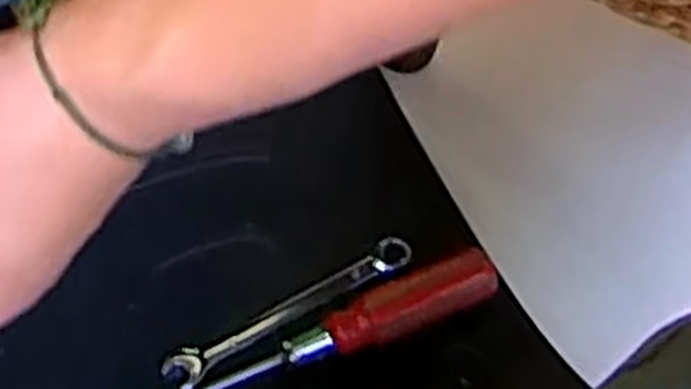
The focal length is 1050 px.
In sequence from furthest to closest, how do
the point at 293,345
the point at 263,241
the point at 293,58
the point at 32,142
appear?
the point at 263,241 → the point at 293,345 → the point at 32,142 → the point at 293,58

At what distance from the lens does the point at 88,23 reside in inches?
9.64

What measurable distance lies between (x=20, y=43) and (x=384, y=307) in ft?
0.885

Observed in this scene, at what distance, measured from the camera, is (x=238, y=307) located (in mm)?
513

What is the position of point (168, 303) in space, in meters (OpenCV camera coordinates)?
(-0.087, 0.054, 0.513)

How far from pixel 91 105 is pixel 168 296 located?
28.1cm

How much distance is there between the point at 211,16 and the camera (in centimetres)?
22.6

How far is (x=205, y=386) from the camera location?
0.482m

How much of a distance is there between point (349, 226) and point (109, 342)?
13.1cm

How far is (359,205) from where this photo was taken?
53.4cm

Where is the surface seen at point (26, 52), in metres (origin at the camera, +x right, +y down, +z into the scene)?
(-0.076, -0.034, 0.249)

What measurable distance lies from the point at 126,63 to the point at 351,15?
0.057m

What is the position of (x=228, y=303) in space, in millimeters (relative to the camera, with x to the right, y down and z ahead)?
(-57, 54, 513)

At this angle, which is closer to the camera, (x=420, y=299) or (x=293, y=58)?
(x=293, y=58)

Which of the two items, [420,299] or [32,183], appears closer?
[32,183]

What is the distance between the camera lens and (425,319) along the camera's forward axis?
495 millimetres

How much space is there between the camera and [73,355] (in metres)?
0.495

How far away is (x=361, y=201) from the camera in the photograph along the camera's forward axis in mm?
535

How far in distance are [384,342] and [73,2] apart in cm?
28.0

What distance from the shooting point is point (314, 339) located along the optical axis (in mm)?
481

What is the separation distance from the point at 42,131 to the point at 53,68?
0.015 meters

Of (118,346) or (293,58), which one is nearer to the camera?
(293,58)

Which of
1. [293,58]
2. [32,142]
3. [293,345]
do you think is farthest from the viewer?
[293,345]
